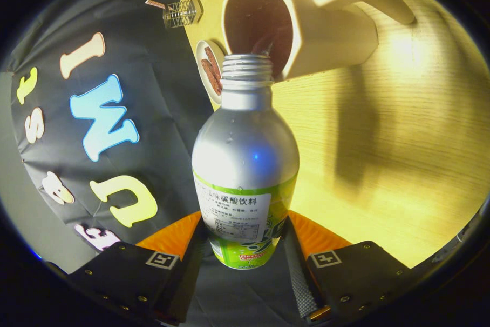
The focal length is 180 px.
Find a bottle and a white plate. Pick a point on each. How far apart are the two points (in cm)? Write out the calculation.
Bottle: at (246, 159), depth: about 7.7 cm
White plate: at (200, 54), depth: about 47.9 cm
Gap across the image: about 35.9 cm
Depth gap = 47.9 - 7.7 = 40.2 cm
Distance = sqrt(gap across the image^2 + depth gap^2) = sqrt(35.9^2 + 40.2^2) = 53.9 cm
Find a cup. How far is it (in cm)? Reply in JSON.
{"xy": [303, 24], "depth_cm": 6.6}
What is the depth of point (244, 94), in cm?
8.1
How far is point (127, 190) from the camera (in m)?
0.643
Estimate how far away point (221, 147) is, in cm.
7.9
